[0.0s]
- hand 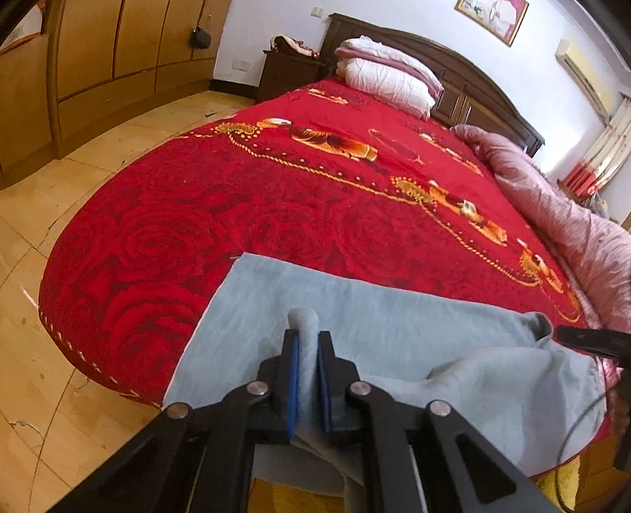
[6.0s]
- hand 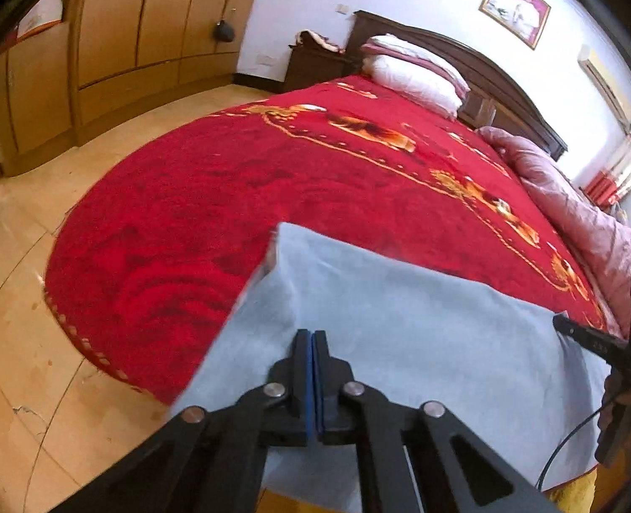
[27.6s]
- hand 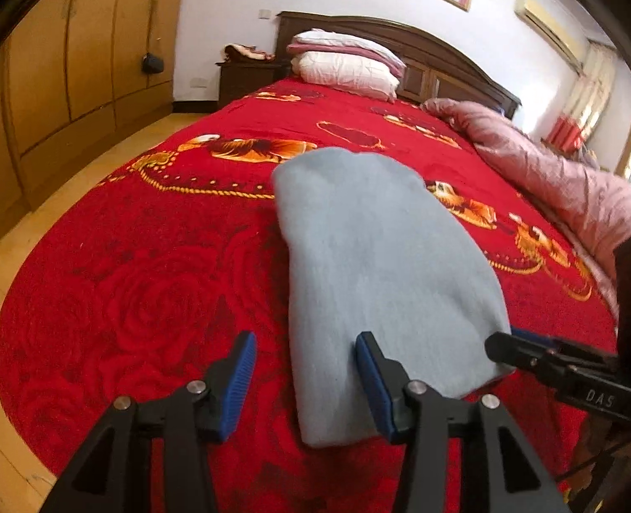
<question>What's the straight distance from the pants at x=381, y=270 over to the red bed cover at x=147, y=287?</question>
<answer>153 mm</answer>
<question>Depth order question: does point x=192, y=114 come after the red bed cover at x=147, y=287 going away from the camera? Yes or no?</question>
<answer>Yes</answer>
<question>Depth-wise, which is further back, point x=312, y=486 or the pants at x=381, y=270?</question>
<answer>The pants at x=381, y=270</answer>
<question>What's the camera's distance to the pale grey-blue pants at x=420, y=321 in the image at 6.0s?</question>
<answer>146 mm</answer>
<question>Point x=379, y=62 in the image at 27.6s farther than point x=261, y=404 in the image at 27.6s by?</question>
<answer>998 mm</answer>
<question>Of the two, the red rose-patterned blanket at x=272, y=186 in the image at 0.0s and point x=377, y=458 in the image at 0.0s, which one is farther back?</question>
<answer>The red rose-patterned blanket at x=272, y=186 in the image at 0.0s</answer>
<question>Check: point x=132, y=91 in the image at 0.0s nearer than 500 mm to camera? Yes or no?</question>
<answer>No</answer>
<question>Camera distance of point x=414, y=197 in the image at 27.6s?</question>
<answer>211 mm</answer>
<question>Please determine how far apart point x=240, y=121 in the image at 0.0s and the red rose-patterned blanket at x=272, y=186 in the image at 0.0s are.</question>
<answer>224 mm</answer>
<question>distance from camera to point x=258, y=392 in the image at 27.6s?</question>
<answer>118 mm</answer>
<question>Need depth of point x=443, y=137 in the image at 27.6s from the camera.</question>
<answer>798 mm</answer>
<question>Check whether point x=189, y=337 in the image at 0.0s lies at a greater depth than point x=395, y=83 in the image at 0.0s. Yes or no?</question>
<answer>No</answer>
